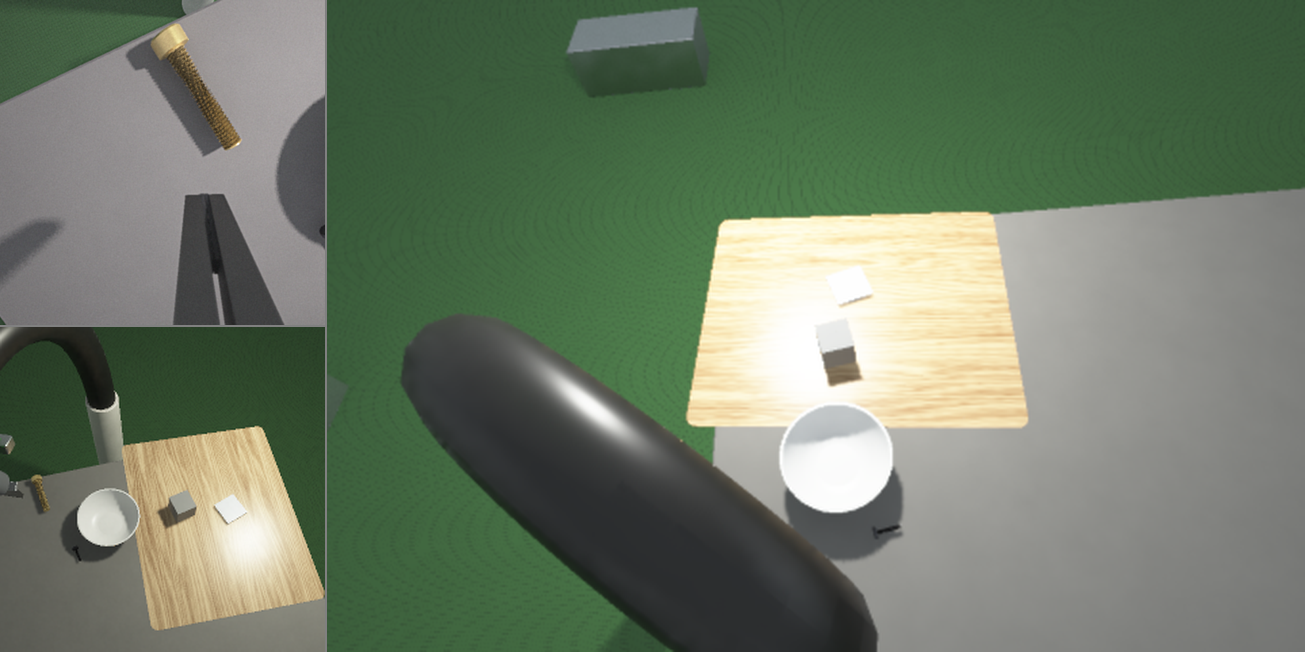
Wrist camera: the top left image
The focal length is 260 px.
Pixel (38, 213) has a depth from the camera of 23 centimetres.
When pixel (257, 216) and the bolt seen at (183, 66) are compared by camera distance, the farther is pixel (257, 216).
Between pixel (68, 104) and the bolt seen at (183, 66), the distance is 9 centimetres.
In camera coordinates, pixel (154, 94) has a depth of 20 centimetres.
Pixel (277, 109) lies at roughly 20 centimetres from the camera.
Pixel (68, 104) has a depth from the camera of 21 centimetres.
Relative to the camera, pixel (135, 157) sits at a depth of 21 centimetres.
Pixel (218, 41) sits 20 centimetres from the camera.
